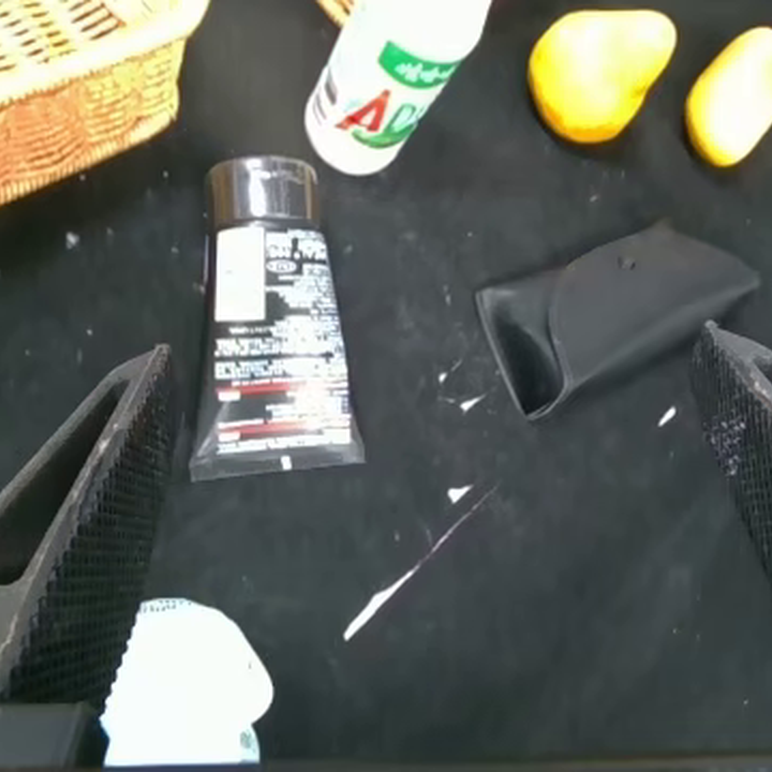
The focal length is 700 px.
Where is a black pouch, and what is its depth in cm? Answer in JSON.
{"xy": [590, 318], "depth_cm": 35.3}
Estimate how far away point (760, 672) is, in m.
0.360
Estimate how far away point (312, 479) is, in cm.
29.7
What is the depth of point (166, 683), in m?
0.184
